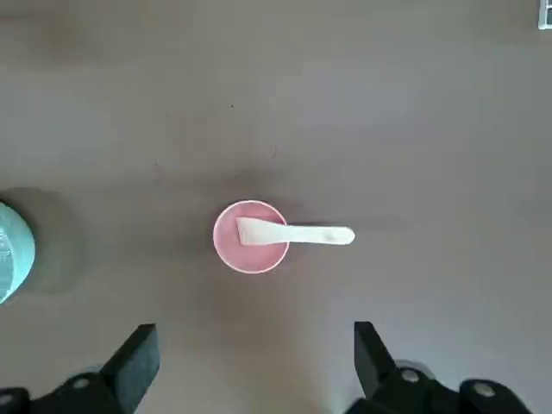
**Depth to point x=222, y=268, please. In centimeters, please.**
about 60cm

**Checking: how far is the spoon @ x=297, y=233 from my camera right now? In centimeters, please.**
about 50cm

**I'm trying to figure out if point x=391, y=374 or the pink bowl @ x=251, y=257 is closer to the camera. Which?**
point x=391, y=374

**Give me the direct distance from point x=434, y=105 to the pink bowl @ x=251, y=257. In centimeters, please.**
about 38cm

**Point x=114, y=401 and point x=366, y=172: which one is nearer to the camera?**
point x=114, y=401

**30cm — is point x=375, y=236 closer than that to the camera?**
nope

**What's the z-distance of point x=434, y=105 from the camera? In centimeters, please.**
about 52cm

